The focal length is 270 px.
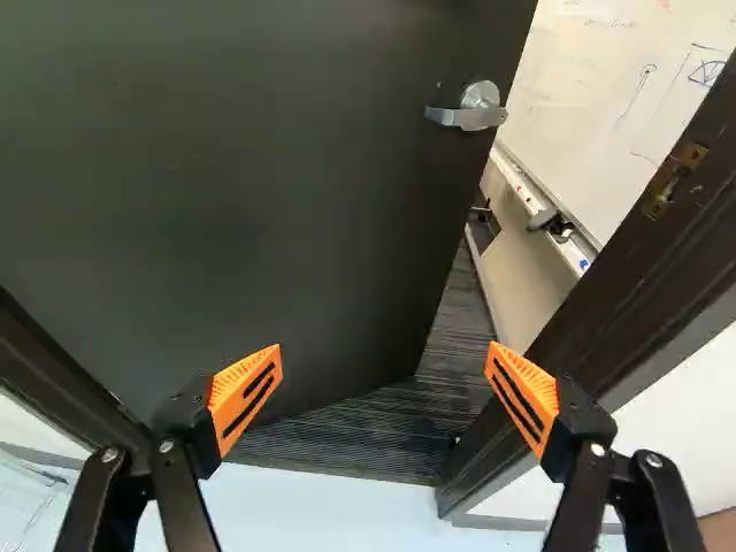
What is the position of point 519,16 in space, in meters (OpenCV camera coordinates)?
(0.239, -0.456, 0.446)

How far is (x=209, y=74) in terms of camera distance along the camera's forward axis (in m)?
0.358

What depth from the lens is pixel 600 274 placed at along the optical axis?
32.4 centimetres

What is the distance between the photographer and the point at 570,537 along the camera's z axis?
76 millimetres

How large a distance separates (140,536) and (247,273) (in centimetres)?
83.1

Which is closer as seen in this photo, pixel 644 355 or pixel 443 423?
pixel 644 355

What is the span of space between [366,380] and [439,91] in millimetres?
922

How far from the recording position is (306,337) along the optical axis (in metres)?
0.767

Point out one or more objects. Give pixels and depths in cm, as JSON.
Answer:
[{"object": "whiteboard", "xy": [621, 104], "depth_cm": 69.8}, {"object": "gap appear dark flooring", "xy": [380, 443], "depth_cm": 97.9}]

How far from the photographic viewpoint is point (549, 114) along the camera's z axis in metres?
1.059

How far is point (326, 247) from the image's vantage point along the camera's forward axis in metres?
0.602

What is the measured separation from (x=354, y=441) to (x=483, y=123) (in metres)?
1.014

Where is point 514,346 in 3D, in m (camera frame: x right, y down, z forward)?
(0.641, 0.276, 1.272)

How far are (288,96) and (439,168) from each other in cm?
32.1

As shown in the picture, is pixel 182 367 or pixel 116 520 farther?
pixel 182 367

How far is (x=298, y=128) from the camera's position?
438 mm

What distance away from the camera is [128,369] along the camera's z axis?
2.007 feet

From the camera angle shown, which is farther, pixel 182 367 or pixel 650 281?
pixel 182 367
